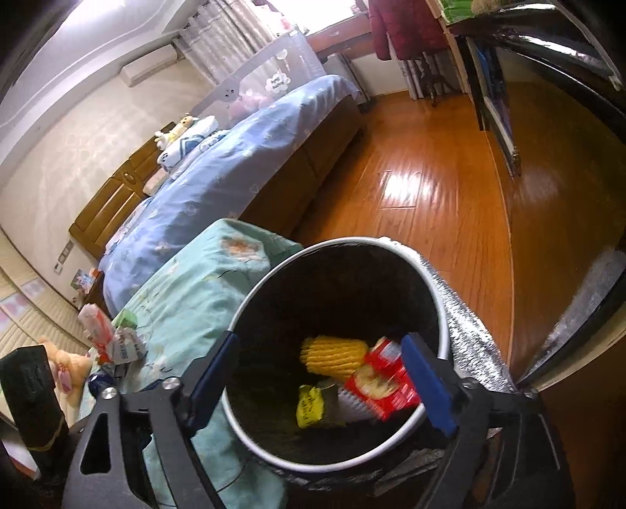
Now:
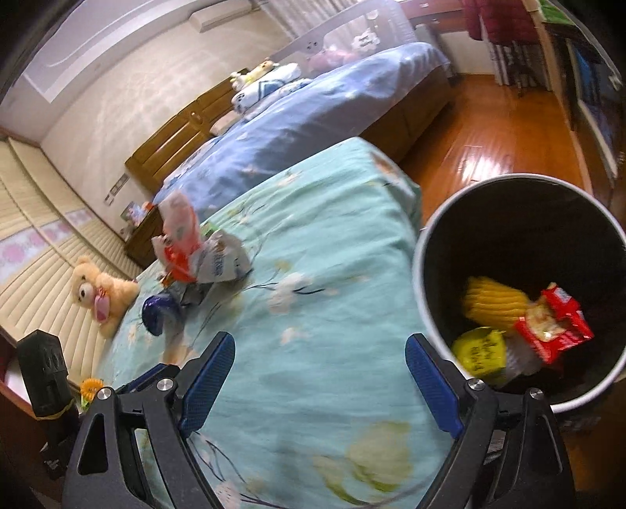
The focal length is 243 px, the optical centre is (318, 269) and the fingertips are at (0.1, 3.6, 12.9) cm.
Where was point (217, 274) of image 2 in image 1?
[124, 358]
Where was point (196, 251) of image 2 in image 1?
[110, 342]
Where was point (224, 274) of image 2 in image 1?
[129, 357]
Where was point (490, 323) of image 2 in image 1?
[328, 375]
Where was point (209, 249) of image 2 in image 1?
[116, 341]
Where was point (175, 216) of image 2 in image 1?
[89, 322]
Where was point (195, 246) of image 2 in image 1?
[109, 339]
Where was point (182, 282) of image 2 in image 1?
[109, 363]
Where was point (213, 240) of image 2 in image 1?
[117, 335]
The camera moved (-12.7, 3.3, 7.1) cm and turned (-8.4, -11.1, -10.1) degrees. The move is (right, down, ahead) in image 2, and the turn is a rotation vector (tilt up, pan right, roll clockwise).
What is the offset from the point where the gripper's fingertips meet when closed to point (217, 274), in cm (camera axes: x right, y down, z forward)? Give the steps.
Match in image 1: (124, 358)
Lens distortion: too large to triangulate
Estimated depth ≈ 22.4 cm
Right of the camera ≈ -9.9 cm
Down from the camera ≈ 0.5 cm
From the fingertips = (right, down, depth) − fingertips = (-9.9, 0.5, 22.4) − (0.1, 3.6, 12.9) = (-10.0, -3.1, 9.5) cm
Between the fingers? no
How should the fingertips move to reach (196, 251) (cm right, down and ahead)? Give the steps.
Match in image 1: (110, 342)
Lens distortion: too large to triangulate
Estimated depth ≈ 21.8 cm
Right of the camera ≈ -12.0 cm
Down from the camera ≈ -1.8 cm
From the fingertips = (right, down, depth) − fingertips = (-12.0, -1.8, 21.8) − (0.1, 3.6, 12.9) = (-12.1, -5.4, 8.9) cm
Between the fingers? no
